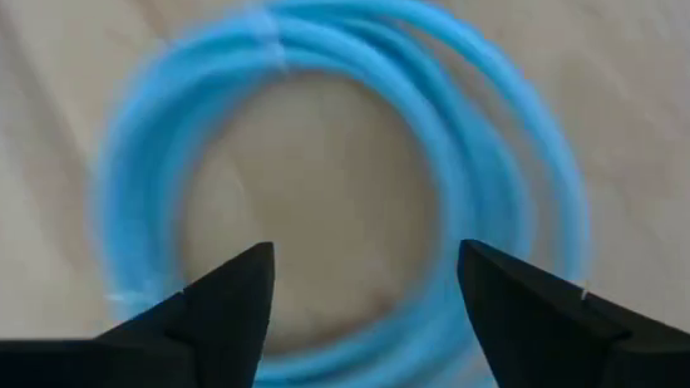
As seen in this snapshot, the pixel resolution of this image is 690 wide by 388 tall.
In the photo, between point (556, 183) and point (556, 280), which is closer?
point (556, 280)

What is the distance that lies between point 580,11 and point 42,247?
198 millimetres

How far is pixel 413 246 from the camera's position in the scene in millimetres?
135

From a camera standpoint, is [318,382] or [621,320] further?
[318,382]

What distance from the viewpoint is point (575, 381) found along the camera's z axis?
6.5 centimetres

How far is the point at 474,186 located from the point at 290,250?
0.209 feet

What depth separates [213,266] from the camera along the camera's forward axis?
0.14 meters

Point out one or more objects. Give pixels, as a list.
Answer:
- coiled cable [336, 173]

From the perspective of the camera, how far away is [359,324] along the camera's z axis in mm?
141

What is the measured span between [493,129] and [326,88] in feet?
0.17

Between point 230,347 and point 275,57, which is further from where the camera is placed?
point 275,57

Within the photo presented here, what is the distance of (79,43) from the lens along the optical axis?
13.1 centimetres

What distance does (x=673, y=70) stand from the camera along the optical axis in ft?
0.39

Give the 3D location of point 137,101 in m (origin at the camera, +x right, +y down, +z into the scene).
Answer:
(-0.068, -0.030, 0.127)

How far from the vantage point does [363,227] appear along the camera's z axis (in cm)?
13.5

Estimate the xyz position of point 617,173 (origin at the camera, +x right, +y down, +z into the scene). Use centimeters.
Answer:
(8.3, -0.6, 12.6)

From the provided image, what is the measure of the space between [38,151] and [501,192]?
0.16 m

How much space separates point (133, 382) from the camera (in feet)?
0.14
